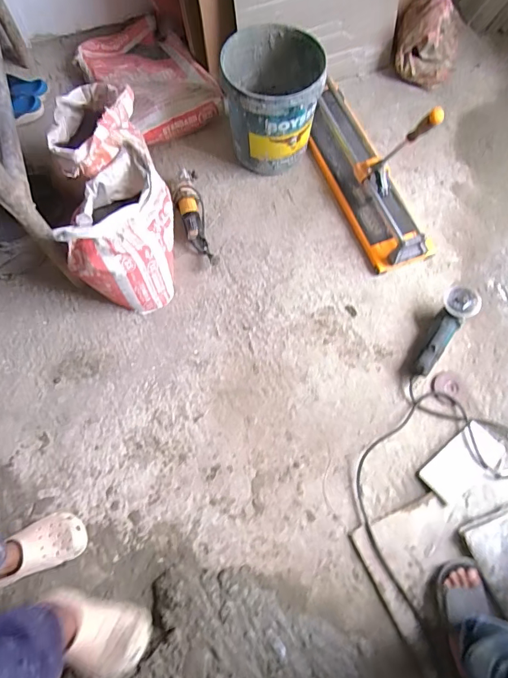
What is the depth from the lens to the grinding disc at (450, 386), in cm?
117.4
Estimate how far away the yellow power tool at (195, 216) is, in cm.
133.9
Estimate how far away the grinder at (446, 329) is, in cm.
119.7
